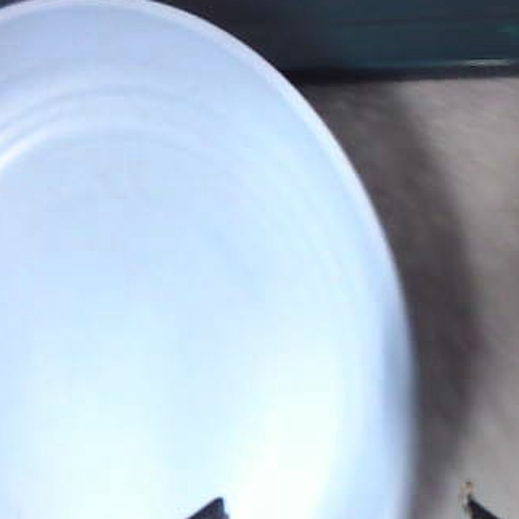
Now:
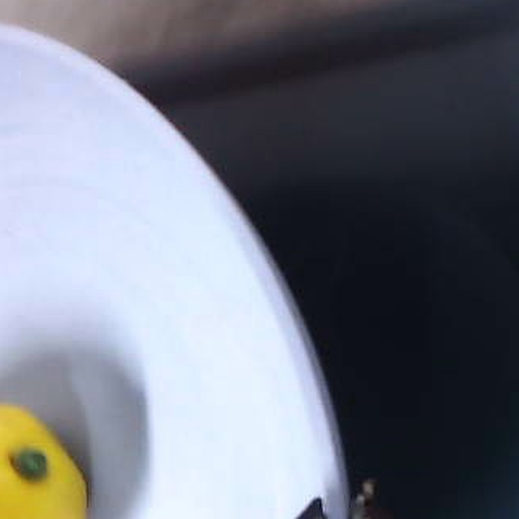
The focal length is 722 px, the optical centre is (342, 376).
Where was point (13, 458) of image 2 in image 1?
out of view
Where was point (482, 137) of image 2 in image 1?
out of view
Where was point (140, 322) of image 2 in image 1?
out of view
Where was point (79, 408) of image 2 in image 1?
out of view
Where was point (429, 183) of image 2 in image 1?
out of view
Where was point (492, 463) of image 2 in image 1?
out of view
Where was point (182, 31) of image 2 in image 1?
out of view
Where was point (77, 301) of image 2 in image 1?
out of view
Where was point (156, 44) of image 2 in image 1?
out of view
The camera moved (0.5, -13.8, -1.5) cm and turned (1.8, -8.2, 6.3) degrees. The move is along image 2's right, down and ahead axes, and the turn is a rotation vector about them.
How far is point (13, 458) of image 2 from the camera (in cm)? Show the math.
In image 1: out of view, so can't triangulate
Depth by eye ≈ 17.0 cm
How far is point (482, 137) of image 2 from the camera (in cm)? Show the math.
In image 1: out of view, so can't triangulate
Depth by eye ≈ 17.5 cm
